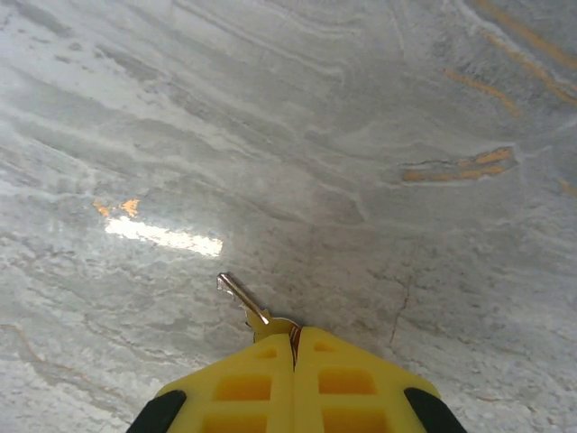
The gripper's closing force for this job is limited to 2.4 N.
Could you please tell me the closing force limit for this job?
2.4 N
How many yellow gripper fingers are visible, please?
Two
Is the distance from the camera to the spot at pixel (23, 31) greater than the distance to the spot at pixel (66, 329)? (Y/N)
N.
Find the depth of the spot at pixel (151, 162).
8.2 cm.
how about the key at (244, 299), is it farther than 6.1 cm from the camera
(Y/N)
Y.
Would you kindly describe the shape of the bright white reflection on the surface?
It is a long, narrow streak with slightly uneven edges.
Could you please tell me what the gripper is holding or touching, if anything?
A key
How far away from the viewer does the spot at pixel (181, 179) sit?
8.2 cm.
